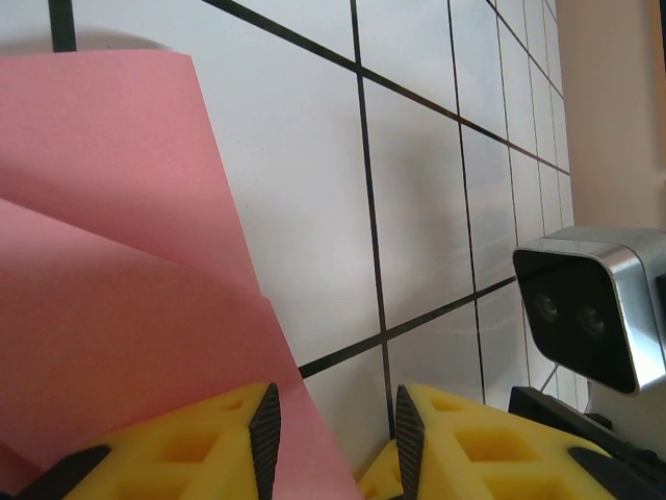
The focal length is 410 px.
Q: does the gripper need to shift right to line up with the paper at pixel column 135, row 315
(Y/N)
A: N.
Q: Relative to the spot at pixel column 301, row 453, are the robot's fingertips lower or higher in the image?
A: Higher.
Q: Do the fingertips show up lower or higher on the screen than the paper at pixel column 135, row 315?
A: Lower.
